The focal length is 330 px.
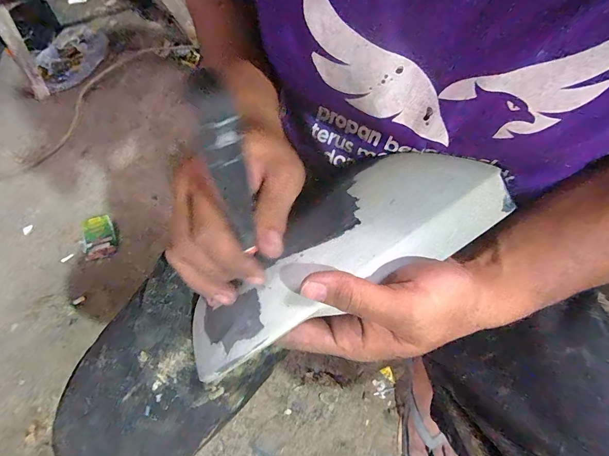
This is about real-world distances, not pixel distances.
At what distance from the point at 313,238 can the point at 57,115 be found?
0.945 m

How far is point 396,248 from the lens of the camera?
22.2 cm

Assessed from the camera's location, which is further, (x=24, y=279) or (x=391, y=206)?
(x=24, y=279)

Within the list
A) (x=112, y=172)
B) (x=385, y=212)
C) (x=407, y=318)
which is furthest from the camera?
(x=112, y=172)

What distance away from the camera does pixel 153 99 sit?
84.7 centimetres

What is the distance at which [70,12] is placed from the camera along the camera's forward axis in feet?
3.369

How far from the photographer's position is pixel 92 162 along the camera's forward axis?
813mm

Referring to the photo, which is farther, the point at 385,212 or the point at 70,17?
the point at 70,17

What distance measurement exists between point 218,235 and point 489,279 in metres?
0.182

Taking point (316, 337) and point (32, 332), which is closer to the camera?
point (316, 337)

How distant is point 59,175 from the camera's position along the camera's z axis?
31.70 inches

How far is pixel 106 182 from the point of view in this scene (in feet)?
2.598

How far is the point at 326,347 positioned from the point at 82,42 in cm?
111.9

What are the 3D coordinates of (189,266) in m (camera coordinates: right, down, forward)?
(-0.072, 0.024, 0.204)

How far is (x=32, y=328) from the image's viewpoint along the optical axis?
68.8 centimetres

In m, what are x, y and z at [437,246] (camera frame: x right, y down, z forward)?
(0.094, 0.013, 0.232)

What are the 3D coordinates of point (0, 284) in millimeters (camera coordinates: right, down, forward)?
(-662, 124, 711)

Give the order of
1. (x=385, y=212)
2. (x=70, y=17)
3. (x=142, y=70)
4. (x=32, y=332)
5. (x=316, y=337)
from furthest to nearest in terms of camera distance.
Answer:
(x=70, y=17) > (x=142, y=70) > (x=32, y=332) > (x=385, y=212) > (x=316, y=337)

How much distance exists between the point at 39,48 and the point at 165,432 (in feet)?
3.753

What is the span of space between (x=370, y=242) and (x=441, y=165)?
97 millimetres

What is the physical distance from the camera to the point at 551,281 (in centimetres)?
22.7

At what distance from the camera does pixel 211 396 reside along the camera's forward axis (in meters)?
0.261

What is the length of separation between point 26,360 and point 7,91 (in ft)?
2.243
